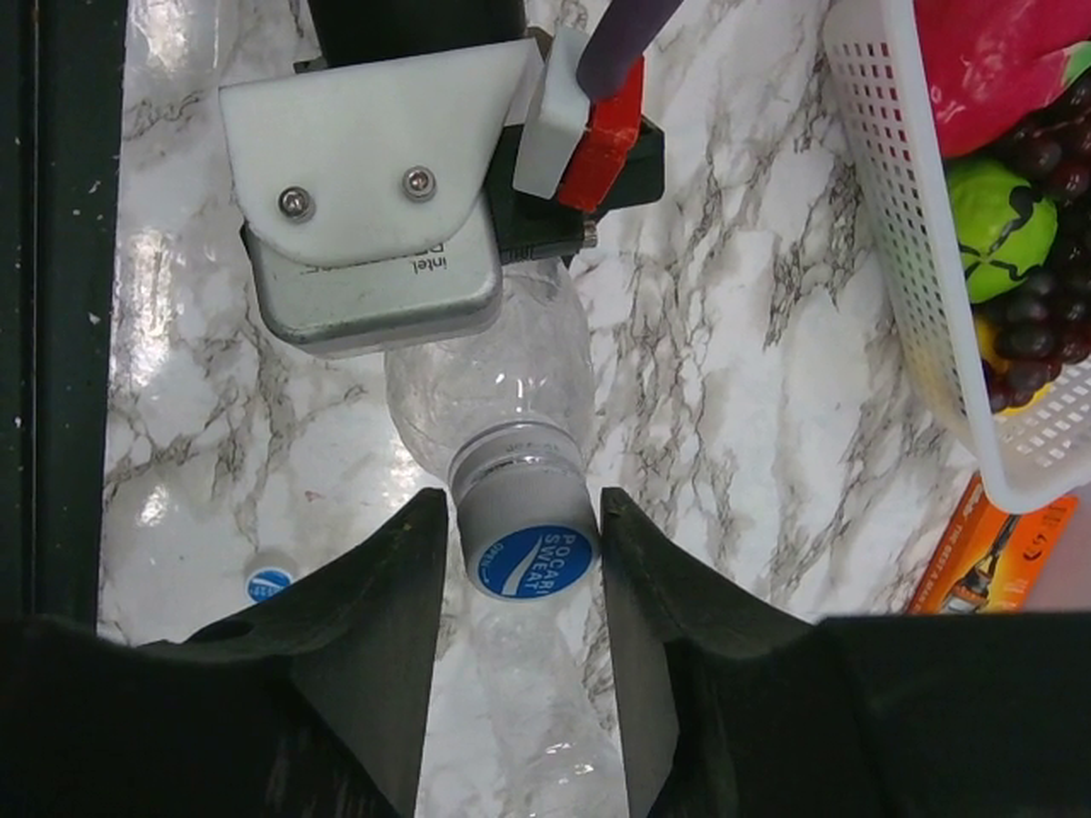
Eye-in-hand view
**Question:** quick one: does the marble move right or left to get to the cap at (529, 527)?
A) left
B) right
**Answer:** A) left

**Question:** To reach the marble, which way would the bottle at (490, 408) need to slide across the image, right or left?
A) left
B) right
**Answer:** B) right

**Question:** Is the width of the cap at (529, 527) under 7 cm?
A) No
B) Yes
**Answer:** B) Yes

**Question:** Suppose the marble doesn't move. Would the cap at (529, 527) have to travel farther from the camera or closer to the camera to reach it?
A) farther
B) closer
**Answer:** A) farther

**Question:** With respect to the camera, is the bottle moved farther or closer when it's brought to the marble?
A) closer
B) farther
**Answer:** B) farther

